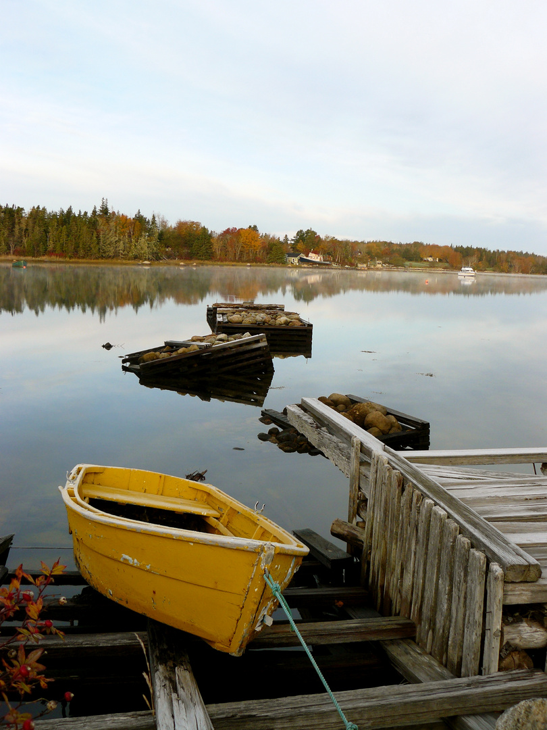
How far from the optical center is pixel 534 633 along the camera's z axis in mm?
3402

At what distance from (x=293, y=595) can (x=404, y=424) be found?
7.55 meters

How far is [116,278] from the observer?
6925 cm

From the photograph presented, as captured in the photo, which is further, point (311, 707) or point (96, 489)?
point (96, 489)

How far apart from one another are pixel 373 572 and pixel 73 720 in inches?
107

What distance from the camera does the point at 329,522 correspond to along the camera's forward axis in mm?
7707

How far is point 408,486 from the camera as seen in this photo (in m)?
4.20

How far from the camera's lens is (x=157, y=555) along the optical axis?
12.9ft

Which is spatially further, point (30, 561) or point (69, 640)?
point (30, 561)

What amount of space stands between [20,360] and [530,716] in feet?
66.0

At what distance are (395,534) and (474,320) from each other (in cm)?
4115

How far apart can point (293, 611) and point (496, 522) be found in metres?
2.40

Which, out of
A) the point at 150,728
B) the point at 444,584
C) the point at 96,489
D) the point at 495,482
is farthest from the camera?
the point at 96,489

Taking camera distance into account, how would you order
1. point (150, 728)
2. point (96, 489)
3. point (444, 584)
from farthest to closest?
1. point (96, 489)
2. point (444, 584)
3. point (150, 728)

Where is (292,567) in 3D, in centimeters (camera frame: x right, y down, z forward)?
(14, 151, 399)

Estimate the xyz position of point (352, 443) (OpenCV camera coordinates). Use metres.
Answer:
(0.82, 0.81, 5.53)

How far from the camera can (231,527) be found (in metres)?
5.28

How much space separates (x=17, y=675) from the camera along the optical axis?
238 cm

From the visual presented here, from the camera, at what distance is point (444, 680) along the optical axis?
3.30 metres

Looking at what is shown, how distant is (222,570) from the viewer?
364cm

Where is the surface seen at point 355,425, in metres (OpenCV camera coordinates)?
(0.93, 0.69, 6.07)

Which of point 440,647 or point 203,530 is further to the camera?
point 203,530

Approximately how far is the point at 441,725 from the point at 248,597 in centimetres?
139
